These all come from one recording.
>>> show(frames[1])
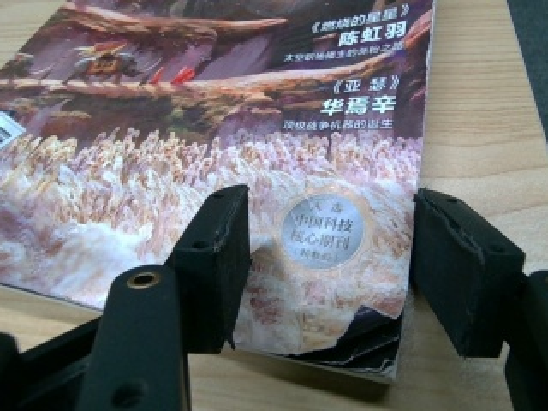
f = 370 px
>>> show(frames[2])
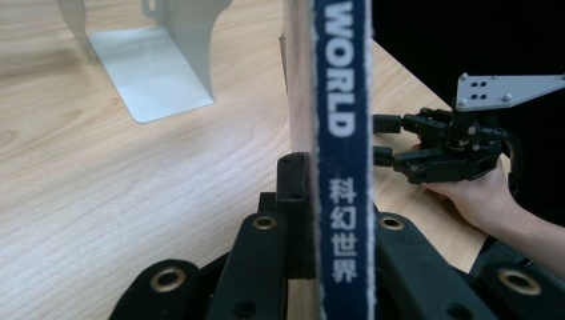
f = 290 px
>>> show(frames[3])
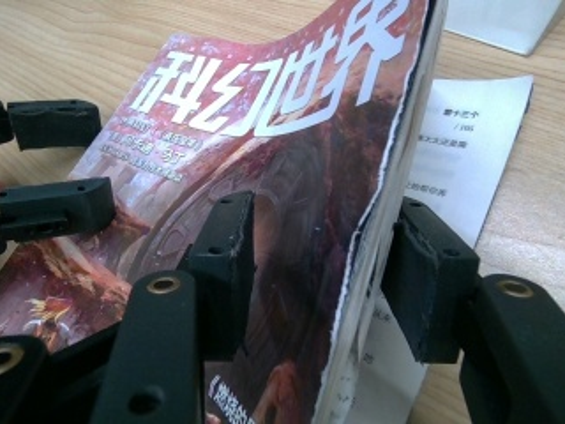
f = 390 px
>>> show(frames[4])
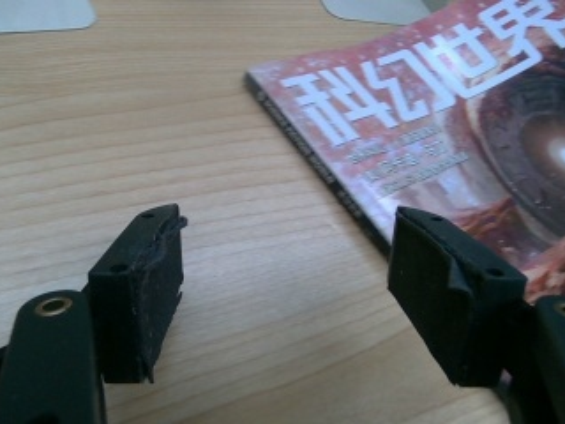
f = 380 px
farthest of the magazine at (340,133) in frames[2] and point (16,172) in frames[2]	Point (16,172) in frames[2]
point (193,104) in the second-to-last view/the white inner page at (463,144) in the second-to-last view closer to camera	The white inner page at (463,144) in the second-to-last view
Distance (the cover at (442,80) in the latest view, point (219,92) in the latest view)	108mm
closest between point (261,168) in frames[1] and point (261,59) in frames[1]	Point (261,168) in frames[1]
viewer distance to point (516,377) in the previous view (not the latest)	54mm
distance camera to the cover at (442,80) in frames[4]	192mm
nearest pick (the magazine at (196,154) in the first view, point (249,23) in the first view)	The magazine at (196,154) in the first view
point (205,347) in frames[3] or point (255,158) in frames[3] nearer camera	Point (205,347) in frames[3]
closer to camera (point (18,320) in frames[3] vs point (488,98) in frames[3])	Point (488,98) in frames[3]
